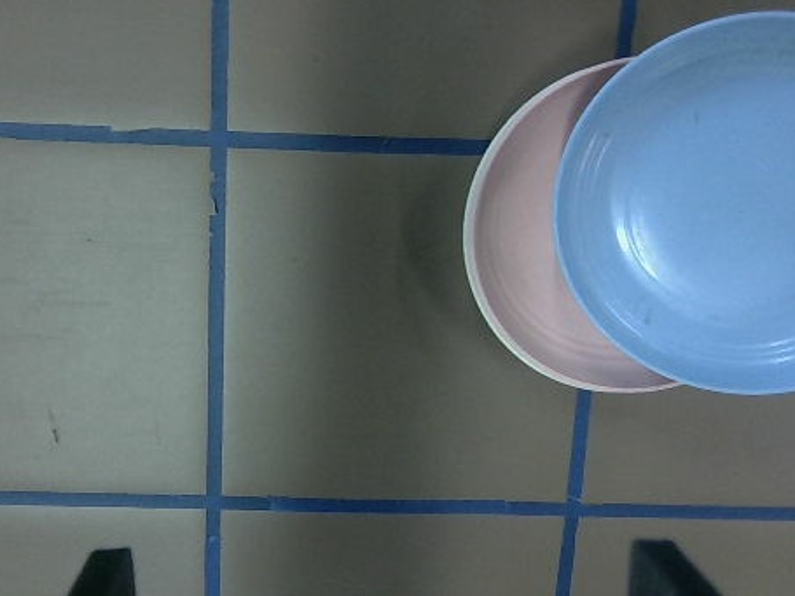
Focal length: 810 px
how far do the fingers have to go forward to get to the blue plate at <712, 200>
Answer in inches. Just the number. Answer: 13.9
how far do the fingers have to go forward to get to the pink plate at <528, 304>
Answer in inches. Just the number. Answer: 13.9
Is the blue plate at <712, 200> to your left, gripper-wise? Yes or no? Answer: no
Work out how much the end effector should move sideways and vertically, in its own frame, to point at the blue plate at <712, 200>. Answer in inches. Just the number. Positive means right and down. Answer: 9.1, -2.5
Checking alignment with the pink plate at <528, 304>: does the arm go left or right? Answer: right
